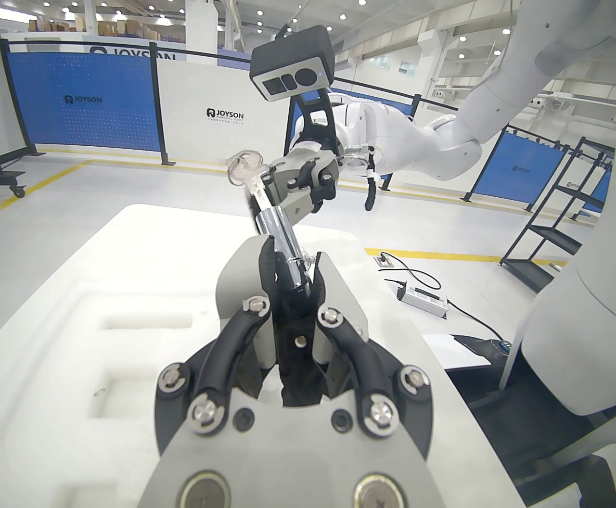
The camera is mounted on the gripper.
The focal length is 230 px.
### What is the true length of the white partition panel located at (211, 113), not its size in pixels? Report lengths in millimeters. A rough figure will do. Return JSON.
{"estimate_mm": 1396}

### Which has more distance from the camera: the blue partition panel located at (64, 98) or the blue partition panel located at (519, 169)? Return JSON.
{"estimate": "blue partition panel located at (519, 169)"}

